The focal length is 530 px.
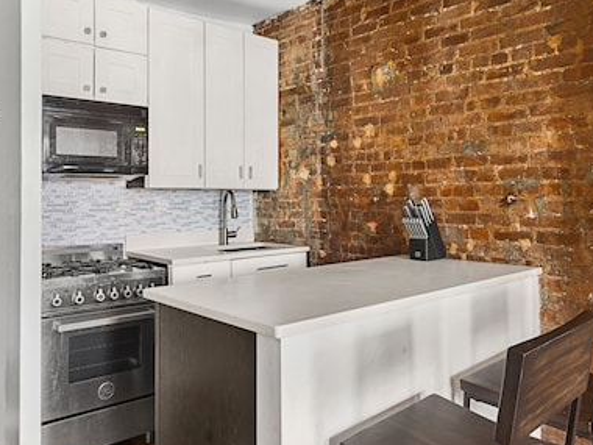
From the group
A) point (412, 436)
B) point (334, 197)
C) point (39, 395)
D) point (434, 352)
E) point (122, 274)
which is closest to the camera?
point (412, 436)

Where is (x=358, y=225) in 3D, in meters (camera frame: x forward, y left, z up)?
(3.46, -0.41, -0.02)

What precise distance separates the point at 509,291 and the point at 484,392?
0.63m

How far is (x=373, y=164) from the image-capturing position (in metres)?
3.33

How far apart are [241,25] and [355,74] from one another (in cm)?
134

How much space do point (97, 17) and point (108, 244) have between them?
4.67 ft

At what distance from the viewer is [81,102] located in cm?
308

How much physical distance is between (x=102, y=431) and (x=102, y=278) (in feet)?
2.50

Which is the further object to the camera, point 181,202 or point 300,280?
point 181,202

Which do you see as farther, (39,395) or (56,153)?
(56,153)

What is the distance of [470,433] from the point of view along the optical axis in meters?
1.54

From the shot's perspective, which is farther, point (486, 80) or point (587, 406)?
point (486, 80)

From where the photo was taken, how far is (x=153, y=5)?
3.76 metres

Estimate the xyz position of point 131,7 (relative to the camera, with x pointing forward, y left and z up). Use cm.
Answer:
(325, 102, 134)

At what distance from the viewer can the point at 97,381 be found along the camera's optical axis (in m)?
2.76

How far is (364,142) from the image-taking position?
3391 mm

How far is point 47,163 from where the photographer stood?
2.95 meters

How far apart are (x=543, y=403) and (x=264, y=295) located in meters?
0.96

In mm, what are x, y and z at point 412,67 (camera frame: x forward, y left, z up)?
(3046, -686, 910)

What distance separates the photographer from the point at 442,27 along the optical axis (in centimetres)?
287

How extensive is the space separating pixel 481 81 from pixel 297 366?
1.91 metres

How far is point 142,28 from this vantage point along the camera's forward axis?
3.31 m

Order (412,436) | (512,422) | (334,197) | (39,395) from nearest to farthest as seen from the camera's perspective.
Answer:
(512,422) → (412,436) → (39,395) → (334,197)
